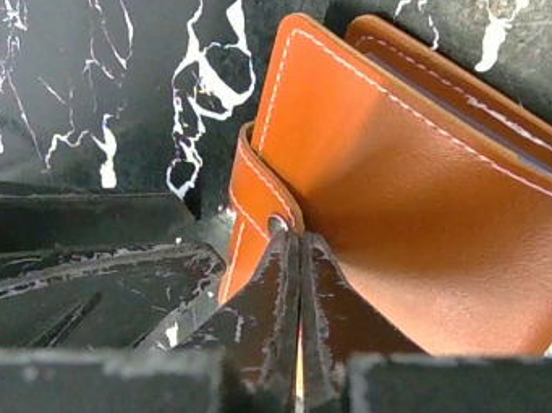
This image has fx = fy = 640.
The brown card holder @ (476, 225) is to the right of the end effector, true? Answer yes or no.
Yes.
